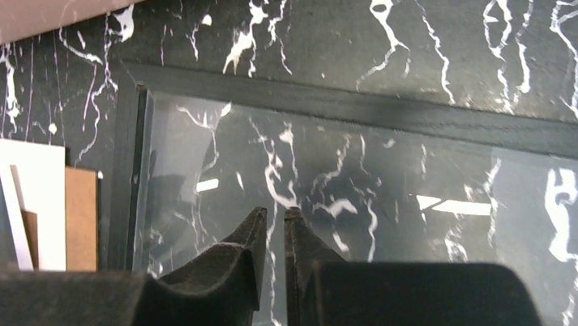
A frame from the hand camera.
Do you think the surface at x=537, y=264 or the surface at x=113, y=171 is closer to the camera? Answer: the surface at x=537, y=264
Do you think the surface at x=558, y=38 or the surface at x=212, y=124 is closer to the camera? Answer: the surface at x=558, y=38
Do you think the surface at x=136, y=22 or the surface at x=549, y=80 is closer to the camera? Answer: the surface at x=549, y=80
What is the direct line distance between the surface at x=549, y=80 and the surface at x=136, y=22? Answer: 9.0 in
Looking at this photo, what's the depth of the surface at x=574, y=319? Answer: 6.8 in
